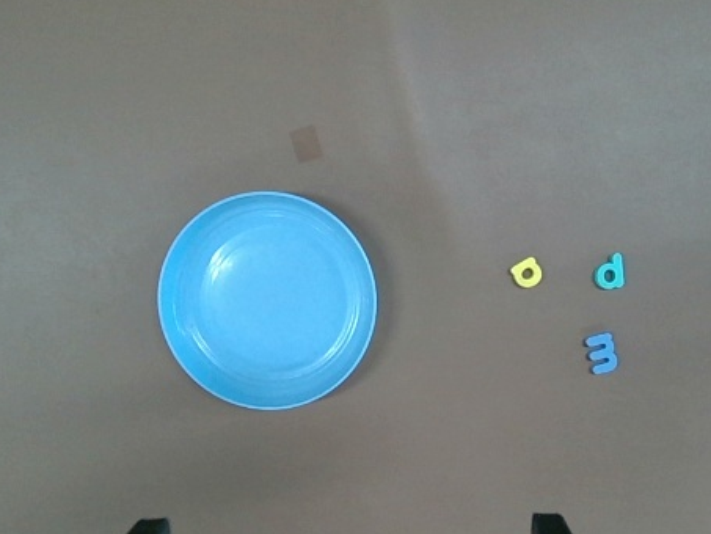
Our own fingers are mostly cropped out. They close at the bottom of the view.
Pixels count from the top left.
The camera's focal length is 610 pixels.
Along the gripper's forward direction, how far do the fingertips have left to the blue plate at pixel <267, 291>? In inches, please.
Answer:
Approx. 16.0 in
How far is the blue plate at pixel <267, 291> laterally from where the fingertips are? In inches, please.
Answer:
Left by 4.2 in
